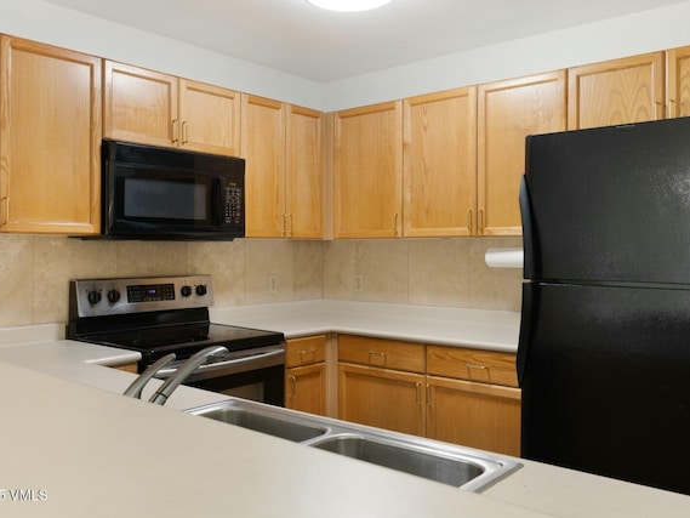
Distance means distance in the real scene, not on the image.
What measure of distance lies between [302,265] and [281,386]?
118 cm

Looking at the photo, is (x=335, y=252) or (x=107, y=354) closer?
(x=107, y=354)

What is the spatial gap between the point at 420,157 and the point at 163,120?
4.27 feet

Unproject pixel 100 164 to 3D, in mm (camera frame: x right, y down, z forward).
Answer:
(-1046, -404, 2564)

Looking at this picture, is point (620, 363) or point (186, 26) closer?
point (620, 363)

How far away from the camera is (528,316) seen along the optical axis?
192cm

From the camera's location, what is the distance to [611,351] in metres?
1.74

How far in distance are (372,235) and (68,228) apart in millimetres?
1566

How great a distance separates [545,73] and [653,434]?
5.65ft

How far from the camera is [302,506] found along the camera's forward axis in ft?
1.68

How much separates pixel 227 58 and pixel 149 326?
1.44 m

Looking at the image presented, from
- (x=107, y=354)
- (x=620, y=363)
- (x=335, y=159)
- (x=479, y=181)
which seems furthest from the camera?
(x=335, y=159)

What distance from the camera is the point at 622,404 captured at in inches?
67.9

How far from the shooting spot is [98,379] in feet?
5.85

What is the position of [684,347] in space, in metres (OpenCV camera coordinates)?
(0.93, 0.24, 1.63)

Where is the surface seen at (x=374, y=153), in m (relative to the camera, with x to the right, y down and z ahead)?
(0.16, -0.59, 3.36)

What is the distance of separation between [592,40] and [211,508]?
274 cm

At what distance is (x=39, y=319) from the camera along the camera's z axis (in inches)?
105

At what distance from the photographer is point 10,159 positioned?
2.31 metres

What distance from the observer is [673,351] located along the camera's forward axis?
1643 mm

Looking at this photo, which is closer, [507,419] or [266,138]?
[507,419]

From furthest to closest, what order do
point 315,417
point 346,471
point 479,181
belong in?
point 479,181
point 315,417
point 346,471

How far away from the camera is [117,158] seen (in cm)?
257
